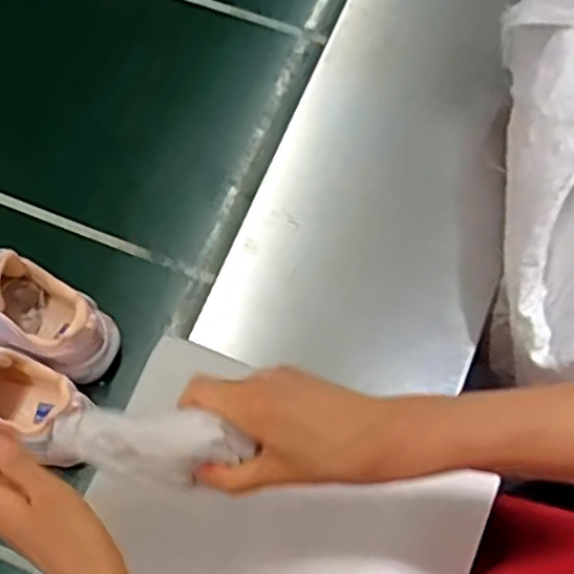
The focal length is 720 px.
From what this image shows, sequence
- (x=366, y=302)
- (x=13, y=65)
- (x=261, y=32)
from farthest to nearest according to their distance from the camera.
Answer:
1. (x=261, y=32)
2. (x=13, y=65)
3. (x=366, y=302)

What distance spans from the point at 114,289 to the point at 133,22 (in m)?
0.323

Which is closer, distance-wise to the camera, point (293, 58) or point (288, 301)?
point (288, 301)

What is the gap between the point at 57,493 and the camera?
0.397m

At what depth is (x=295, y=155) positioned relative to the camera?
756mm

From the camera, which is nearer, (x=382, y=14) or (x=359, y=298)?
(x=359, y=298)

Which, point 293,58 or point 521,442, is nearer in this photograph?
point 521,442

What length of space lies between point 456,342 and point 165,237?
0.971 ft

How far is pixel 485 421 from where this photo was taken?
1.301 ft

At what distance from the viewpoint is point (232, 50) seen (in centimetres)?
85.2

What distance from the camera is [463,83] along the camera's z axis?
33.47 inches

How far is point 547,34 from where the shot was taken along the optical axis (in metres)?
0.704

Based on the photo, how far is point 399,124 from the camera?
2.661 ft

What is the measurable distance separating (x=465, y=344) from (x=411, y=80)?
302mm

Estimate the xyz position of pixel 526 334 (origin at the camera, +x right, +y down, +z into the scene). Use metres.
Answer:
(0.189, 0.044, 0.633)

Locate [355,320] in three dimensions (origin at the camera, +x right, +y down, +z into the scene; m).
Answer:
(0.059, 0.034, 0.685)

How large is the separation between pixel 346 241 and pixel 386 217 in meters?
0.046

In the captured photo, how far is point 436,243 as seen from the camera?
72.5 cm

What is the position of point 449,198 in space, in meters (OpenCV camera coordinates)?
(0.147, -0.075, 0.755)

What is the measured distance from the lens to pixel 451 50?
854 millimetres

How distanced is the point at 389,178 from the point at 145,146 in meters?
0.248

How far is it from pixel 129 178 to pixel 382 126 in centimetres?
25.9

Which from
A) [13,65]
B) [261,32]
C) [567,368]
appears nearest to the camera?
[567,368]
